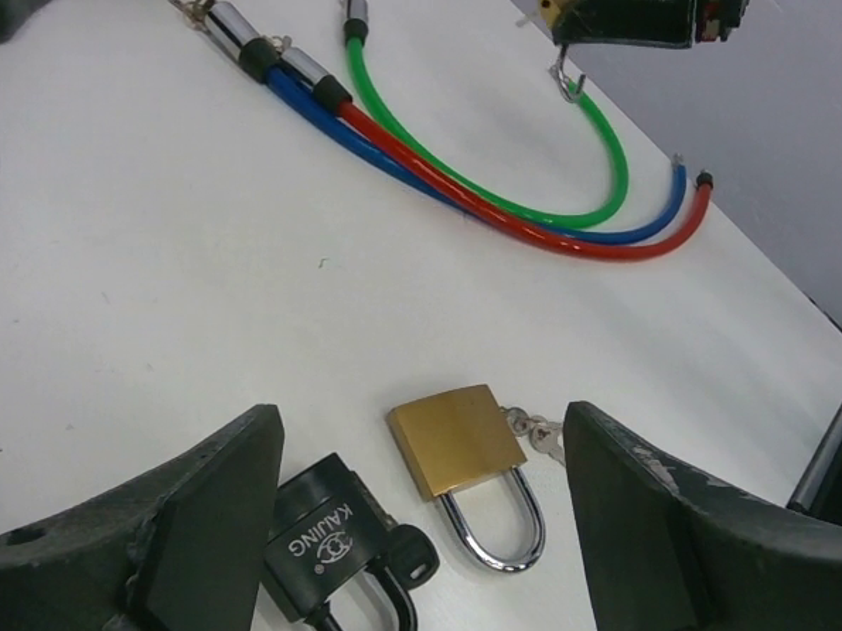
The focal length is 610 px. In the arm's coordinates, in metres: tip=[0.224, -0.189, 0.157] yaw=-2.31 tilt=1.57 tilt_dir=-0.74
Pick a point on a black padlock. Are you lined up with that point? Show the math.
Black padlock: at (336, 538)
Where the gripper would land if lowered straight down: (292, 574)
Offset right in the image: about 0.016 m
Offset up in the image: about 0.016 m
Image right, in the arm's axes = (cos(yaw), sin(yaw)) = (cos(-2.31), sin(-2.31)) = (-0.674, -0.739)
Image up, in the arm's axes = (-sin(yaw), cos(yaw)) = (0.739, -0.674)
Move = offset right * image right + offset up * image up = 0.016 * (-0.674, -0.739) + 0.016 * (0.739, -0.674) = (0.001, -0.023) m
New position = tip + move = (0.224, -0.189) + (0.001, -0.023) = (0.225, -0.212) m
Length of the move = sqrt(0.001^2 + (-0.023)^2) = 0.023 m
Lined up (within 0.02 m)? 0.023 >= 0.02, so no
